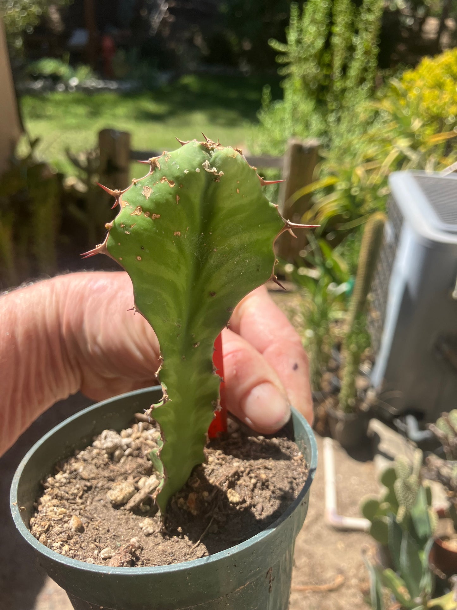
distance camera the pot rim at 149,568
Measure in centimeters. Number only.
24.1
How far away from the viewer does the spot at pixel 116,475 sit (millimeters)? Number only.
310
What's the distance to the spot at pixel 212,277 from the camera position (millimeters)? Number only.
256
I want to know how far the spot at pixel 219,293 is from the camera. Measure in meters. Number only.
0.259
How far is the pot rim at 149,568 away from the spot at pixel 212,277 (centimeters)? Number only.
10.1
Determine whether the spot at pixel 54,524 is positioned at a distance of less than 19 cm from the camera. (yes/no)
No
